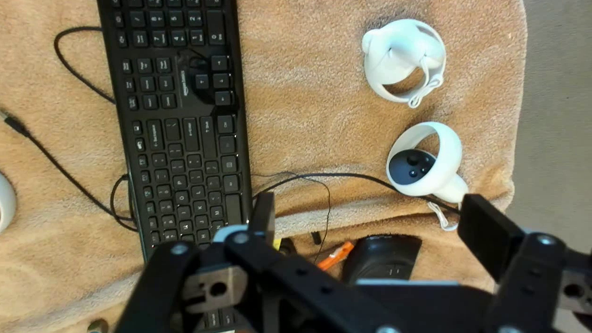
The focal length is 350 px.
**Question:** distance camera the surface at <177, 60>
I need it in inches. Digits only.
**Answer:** 14.7

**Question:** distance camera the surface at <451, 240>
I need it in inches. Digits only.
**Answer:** 19.9

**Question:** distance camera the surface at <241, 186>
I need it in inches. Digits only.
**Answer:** 16.6

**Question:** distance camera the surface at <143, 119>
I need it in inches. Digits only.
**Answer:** 15.1

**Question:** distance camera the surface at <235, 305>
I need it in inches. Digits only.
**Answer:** 4.6

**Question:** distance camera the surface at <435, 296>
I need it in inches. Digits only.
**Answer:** 3.6

